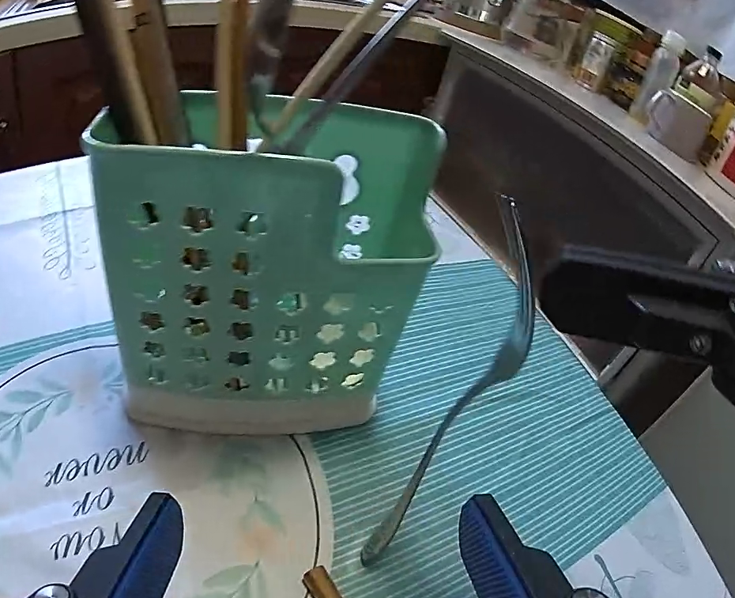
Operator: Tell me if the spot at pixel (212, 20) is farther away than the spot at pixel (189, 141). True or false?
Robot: True
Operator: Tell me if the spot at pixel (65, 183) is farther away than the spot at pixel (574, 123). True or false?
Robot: False
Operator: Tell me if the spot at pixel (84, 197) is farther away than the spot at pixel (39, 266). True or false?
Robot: True
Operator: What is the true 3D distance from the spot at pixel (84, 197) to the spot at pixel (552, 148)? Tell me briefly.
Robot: The distance is about 63.7cm.
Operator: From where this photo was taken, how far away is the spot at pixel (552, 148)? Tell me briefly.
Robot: Maybe 69.2cm.
